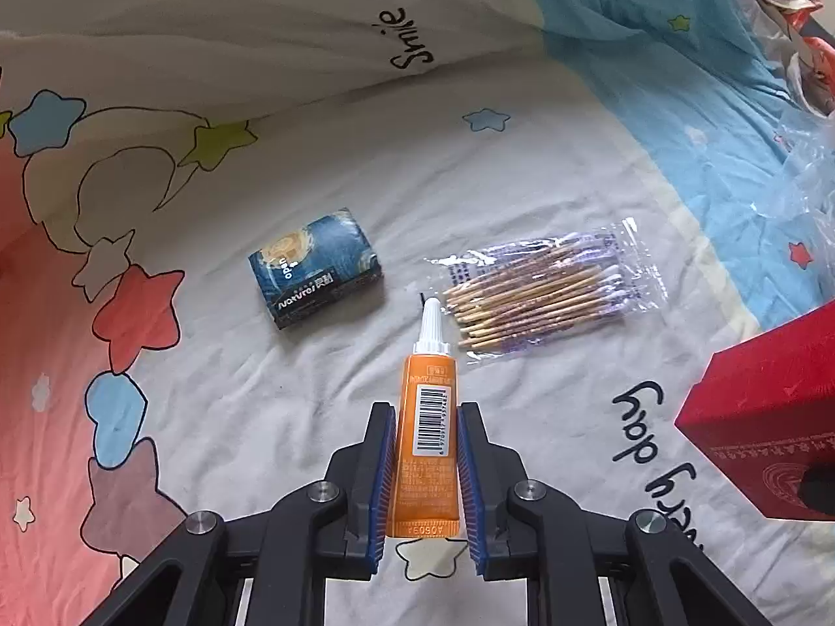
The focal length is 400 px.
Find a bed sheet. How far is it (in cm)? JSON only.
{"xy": [309, 421], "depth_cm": 19.3}
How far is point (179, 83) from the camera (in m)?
0.204
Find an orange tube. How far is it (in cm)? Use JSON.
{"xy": [427, 440], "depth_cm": 11.2}
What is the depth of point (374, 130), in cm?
26.9
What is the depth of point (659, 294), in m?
0.216
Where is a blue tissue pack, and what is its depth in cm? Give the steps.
Pixel: (315, 269)
Edge pixels: (262, 294), (368, 238)
Span in pixels = √((368 − 262)² + (294 − 238)²) = 120 px
Real span ≈ 6.3 cm
Distance = focal length × real span ÷ span in pixels = 400 × 6.3 ÷ 120 = 21.0 cm
